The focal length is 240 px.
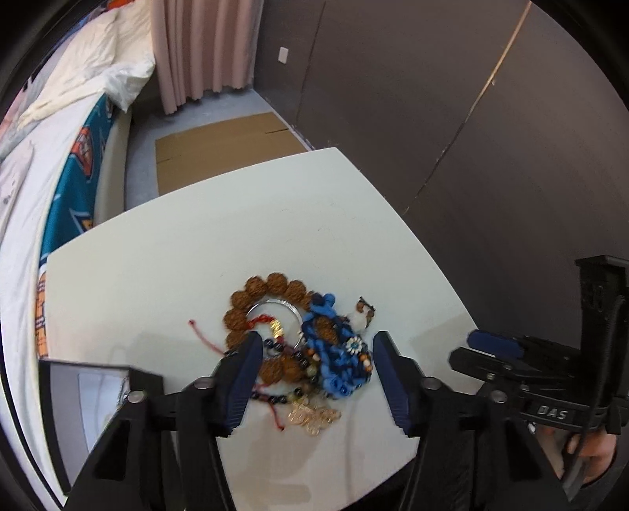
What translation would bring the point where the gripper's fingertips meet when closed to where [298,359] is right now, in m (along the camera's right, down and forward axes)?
(-0.012, 0.028, 0.036)

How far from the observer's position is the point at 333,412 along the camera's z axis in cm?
16.9

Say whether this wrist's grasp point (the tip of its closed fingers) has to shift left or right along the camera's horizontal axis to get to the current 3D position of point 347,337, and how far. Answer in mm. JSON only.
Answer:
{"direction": "right", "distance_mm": 25}

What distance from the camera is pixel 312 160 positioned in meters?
0.30

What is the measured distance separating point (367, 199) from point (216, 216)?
0.585ft

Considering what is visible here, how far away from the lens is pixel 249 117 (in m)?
1.11

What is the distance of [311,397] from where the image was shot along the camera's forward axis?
174 millimetres

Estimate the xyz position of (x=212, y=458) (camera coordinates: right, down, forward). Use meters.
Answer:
(-0.026, 0.047, 0.044)

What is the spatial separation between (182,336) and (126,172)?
3.635 ft

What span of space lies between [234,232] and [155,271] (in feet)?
0.29

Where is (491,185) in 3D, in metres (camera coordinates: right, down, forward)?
(0.410, -0.204, 0.426)

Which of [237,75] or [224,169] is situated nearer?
[224,169]

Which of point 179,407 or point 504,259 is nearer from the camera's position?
point 179,407

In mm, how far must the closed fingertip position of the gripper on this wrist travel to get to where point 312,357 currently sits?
45

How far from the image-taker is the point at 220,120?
3.481ft

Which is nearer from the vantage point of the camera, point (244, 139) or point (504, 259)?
point (504, 259)

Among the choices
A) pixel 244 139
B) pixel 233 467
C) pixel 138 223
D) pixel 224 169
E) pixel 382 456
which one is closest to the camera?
pixel 233 467

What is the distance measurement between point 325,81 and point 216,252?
3.037ft

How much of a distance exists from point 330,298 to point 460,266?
1.840 feet

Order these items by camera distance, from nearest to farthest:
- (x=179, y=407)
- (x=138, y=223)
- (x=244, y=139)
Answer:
(x=179, y=407) → (x=138, y=223) → (x=244, y=139)

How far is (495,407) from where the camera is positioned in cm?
5.3

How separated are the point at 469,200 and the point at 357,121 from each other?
474 millimetres

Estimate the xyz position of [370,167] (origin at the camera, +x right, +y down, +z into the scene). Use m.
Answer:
(0.190, -0.367, 0.769)

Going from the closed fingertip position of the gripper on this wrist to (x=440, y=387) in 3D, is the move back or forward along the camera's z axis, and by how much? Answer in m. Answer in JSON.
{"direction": "back", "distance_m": 0.061}

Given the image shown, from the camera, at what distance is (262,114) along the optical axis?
3.755 feet

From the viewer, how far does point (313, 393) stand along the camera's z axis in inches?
6.89

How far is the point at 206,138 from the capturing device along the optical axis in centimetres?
96.8
